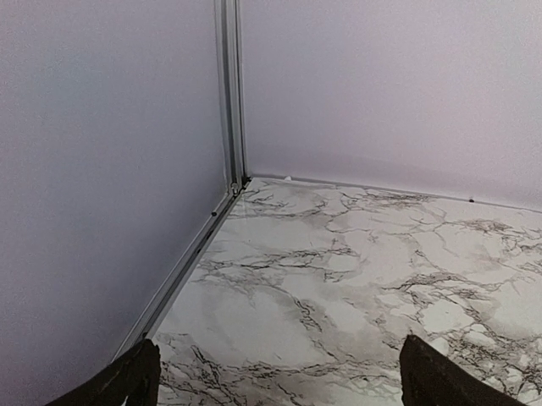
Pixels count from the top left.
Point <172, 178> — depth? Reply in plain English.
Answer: Looks like 0.340 metres.
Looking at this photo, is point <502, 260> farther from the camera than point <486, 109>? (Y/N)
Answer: N
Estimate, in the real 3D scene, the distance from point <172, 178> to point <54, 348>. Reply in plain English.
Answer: 0.237 metres or so.
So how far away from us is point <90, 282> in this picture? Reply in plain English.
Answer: Depth: 0.215 metres.
